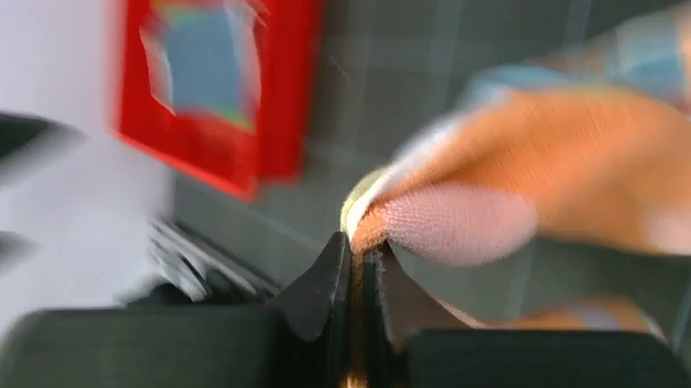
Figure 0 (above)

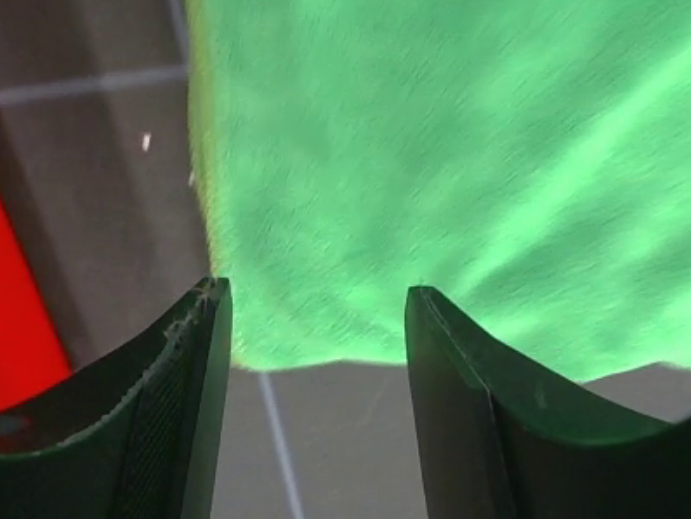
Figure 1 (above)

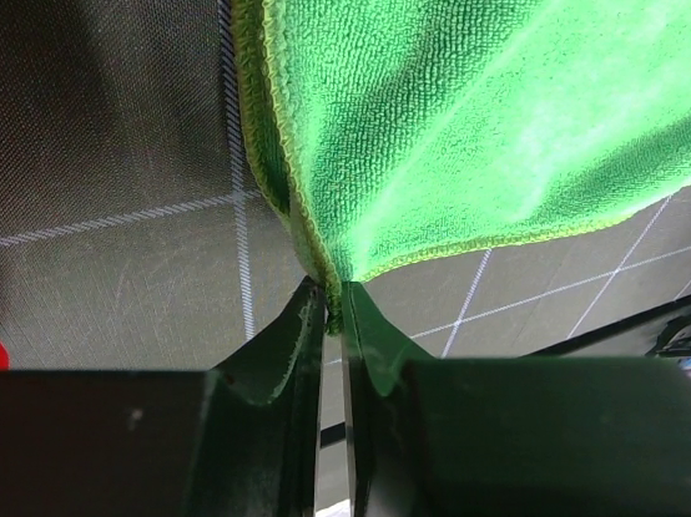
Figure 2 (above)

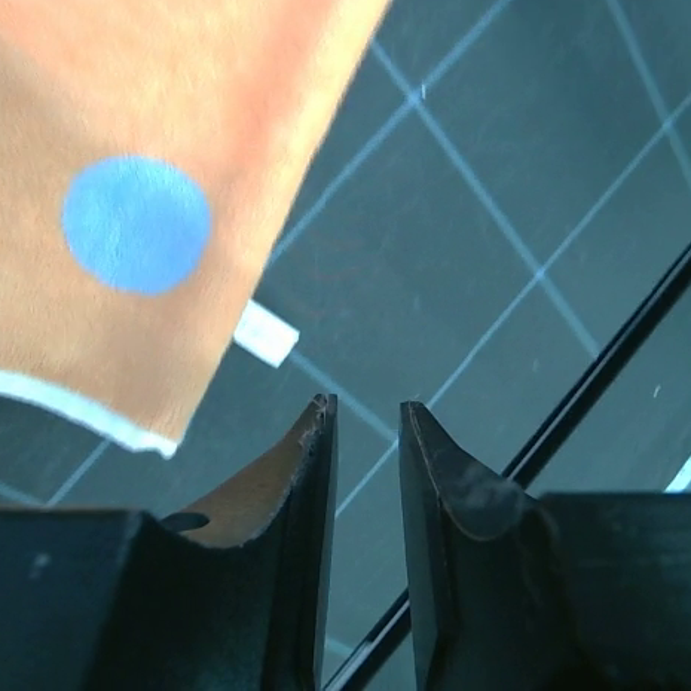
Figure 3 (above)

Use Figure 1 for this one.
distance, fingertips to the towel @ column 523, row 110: 87 mm
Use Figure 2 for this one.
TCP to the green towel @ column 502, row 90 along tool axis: 37 mm
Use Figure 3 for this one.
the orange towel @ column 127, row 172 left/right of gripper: Left
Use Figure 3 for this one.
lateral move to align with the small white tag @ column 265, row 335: Left: 42 mm
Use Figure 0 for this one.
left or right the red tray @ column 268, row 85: Left
